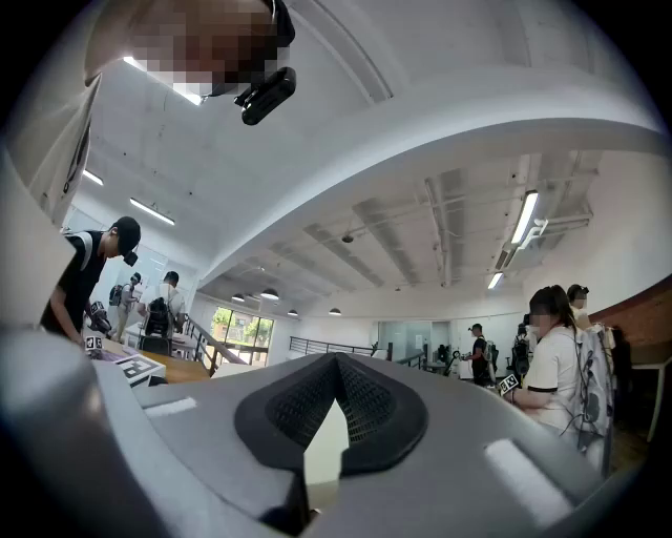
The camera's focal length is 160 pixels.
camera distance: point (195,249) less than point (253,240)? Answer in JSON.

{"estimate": false}

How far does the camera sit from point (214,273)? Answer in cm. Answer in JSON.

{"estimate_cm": 314}

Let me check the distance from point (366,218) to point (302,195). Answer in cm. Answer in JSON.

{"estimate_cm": 230}

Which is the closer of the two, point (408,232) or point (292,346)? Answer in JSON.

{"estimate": "point (408,232)"}

